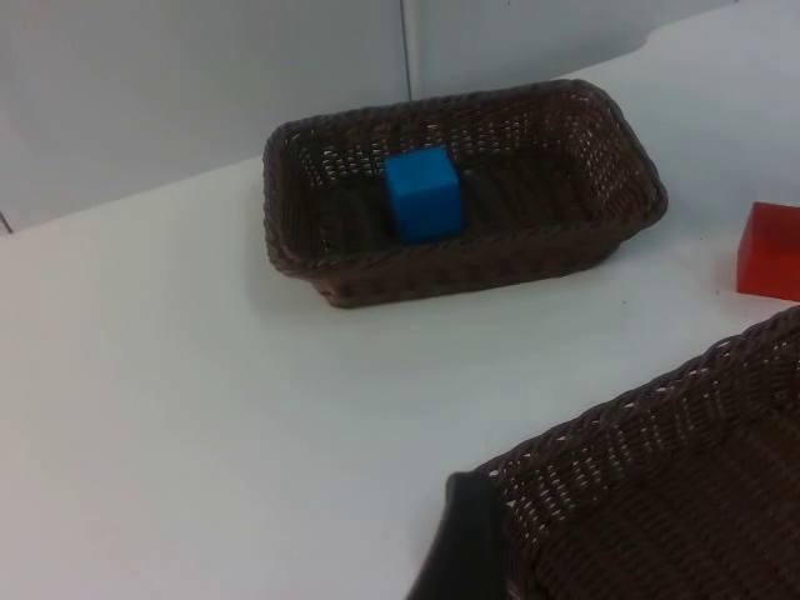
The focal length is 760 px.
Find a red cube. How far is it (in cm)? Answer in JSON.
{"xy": [771, 250], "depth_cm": 54.2}
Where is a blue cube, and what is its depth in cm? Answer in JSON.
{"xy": [424, 193], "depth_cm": 58.4}
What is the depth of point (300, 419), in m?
0.535
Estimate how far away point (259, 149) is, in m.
0.745
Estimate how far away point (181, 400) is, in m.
0.554
